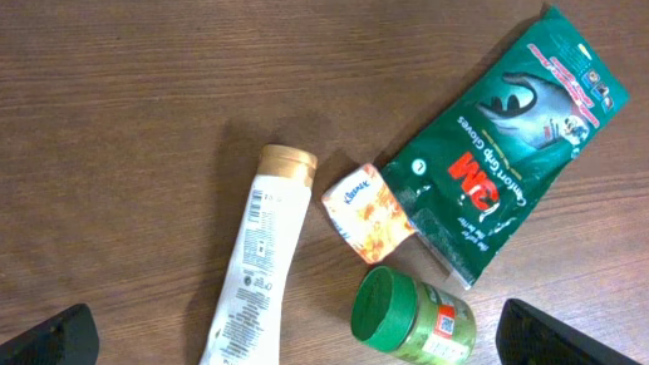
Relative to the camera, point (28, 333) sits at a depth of 73 millimeters.
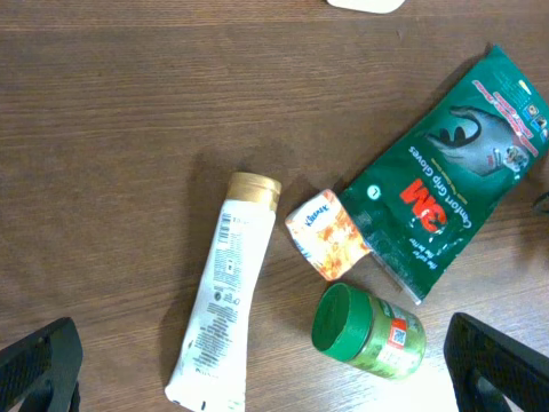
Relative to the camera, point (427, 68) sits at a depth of 438 millimeters.
